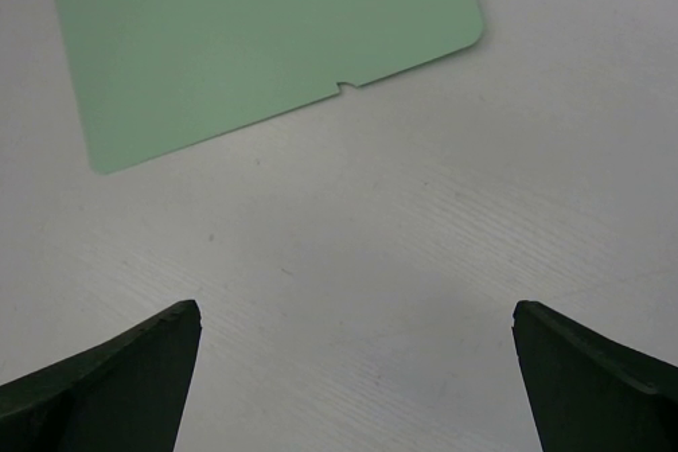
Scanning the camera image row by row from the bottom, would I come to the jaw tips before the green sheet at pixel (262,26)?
yes
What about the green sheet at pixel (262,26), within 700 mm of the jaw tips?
yes
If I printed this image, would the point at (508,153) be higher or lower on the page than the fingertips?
higher
